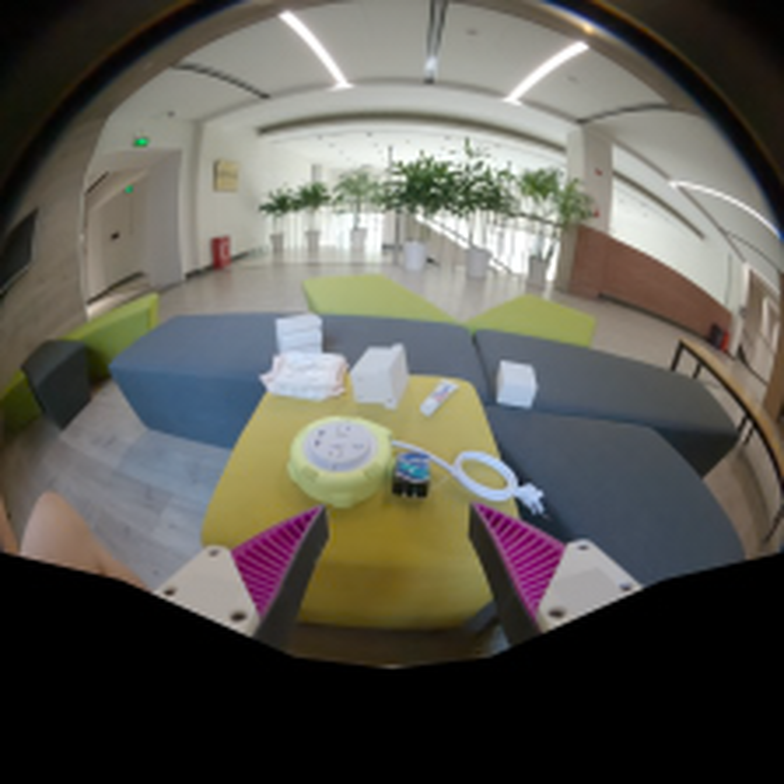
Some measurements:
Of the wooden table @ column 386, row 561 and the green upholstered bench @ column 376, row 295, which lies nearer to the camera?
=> the wooden table
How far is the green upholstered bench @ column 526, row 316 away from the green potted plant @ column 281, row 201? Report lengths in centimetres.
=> 598.5 centimeters
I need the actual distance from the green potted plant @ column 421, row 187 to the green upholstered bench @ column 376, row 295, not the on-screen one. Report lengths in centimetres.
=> 291.0 centimeters
